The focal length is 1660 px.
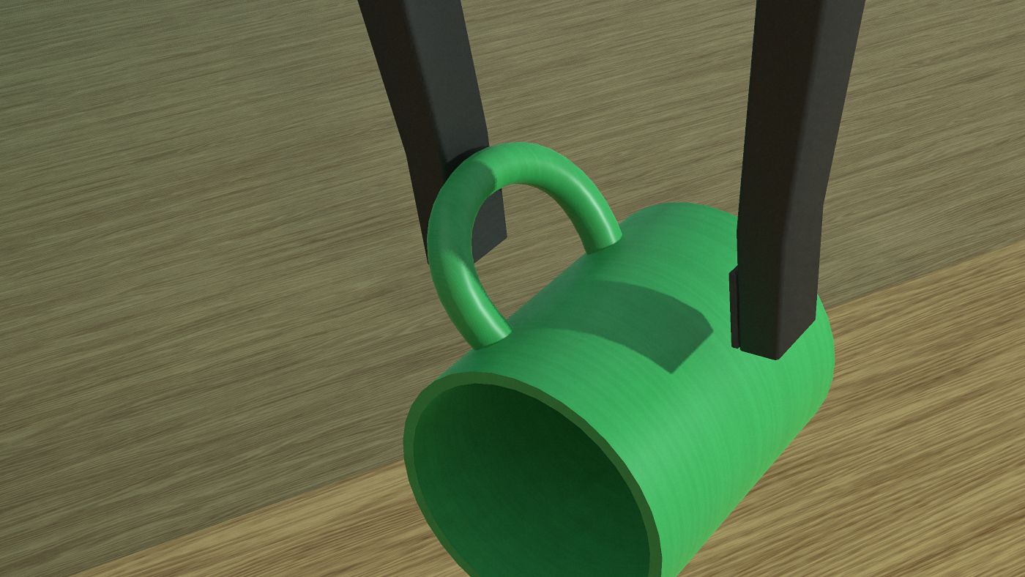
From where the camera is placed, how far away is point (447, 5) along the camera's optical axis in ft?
1.230

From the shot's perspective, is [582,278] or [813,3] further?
[582,278]

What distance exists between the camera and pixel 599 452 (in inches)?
16.87

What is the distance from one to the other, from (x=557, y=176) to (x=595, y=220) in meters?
0.015

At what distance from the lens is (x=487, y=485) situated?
0.405 metres

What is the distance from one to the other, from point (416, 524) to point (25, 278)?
1.820 m

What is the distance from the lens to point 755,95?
319mm

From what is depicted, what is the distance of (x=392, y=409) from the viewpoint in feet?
6.808

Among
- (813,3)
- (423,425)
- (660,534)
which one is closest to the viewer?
(813,3)

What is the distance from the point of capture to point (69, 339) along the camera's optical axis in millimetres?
2292

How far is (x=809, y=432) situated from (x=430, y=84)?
0.513 m

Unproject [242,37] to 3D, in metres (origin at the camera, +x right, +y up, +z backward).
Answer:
(-0.561, 0.521, -3.445)

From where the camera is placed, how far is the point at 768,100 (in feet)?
1.045

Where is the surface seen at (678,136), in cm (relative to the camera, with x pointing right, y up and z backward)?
(28.3, 25.9, -282.6)

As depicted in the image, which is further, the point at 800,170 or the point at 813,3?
the point at 800,170

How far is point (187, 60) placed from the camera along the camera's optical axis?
333.4 cm

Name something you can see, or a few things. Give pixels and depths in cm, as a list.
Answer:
- mug (610, 376): 35.5 cm

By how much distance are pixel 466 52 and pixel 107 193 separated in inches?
96.66
